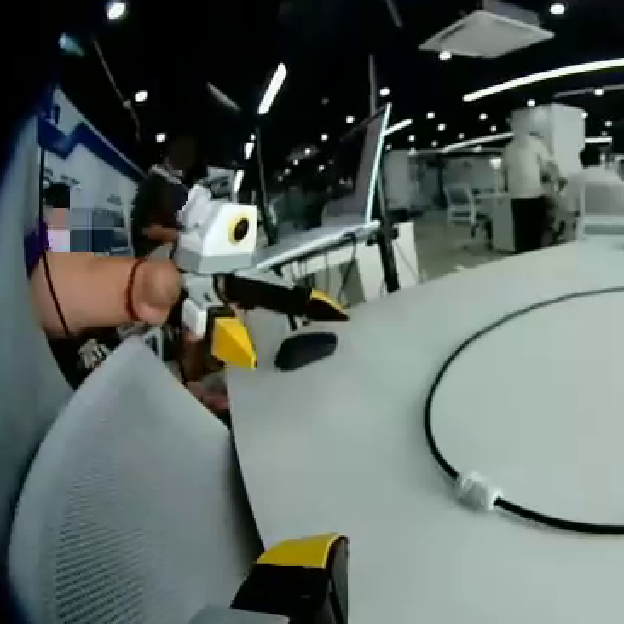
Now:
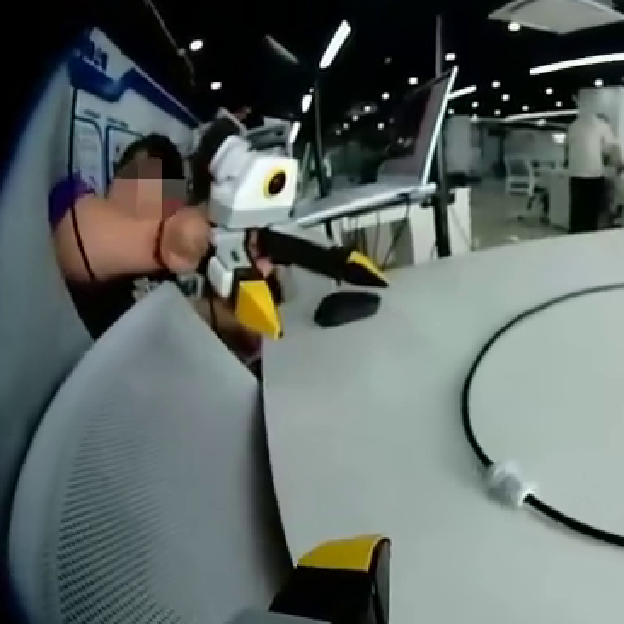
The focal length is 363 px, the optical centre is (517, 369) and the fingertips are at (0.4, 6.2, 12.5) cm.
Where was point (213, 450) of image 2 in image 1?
[193, 496]
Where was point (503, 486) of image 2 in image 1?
[471, 493]
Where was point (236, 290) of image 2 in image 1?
[211, 328]
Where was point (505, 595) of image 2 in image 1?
[486, 594]
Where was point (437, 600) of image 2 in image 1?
[420, 608]
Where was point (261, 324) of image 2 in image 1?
[237, 358]
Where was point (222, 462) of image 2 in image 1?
[201, 507]
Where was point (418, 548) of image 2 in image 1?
[397, 561]
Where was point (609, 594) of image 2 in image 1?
[587, 580]
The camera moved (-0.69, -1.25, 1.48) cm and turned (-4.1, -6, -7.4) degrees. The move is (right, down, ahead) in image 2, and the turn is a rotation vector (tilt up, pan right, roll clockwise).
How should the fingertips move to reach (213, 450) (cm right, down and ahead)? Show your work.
Same point in image 1: (193, 496)
Lens distortion: too large to triangulate
Estimated depth ≈ 21.2 cm
Right of the camera ≈ -24.6 cm
Down from the camera ≈ 6.6 cm
From the fingertips = (right, down, depth) - fingertips = (-24.6, 6.6, 21.2) - (0.4, 6.2, 12.5) = (-25.0, 0.4, 8.7) cm
Between the fingers? no
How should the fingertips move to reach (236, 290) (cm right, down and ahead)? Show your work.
Same point in image 1: (211, 328)
Lens distortion: too large to triangulate
Estimated depth ≈ 18.9 cm
Right of the camera ≈ -19.3 cm
Down from the camera ≈ -5.4 cm
From the fingertips = (right, down, depth) - fingertips = (-19.3, -5.4, 18.9) - (0.4, 6.2, 12.5) = (-19.7, -11.6, 6.4) cm
Between the fingers? no
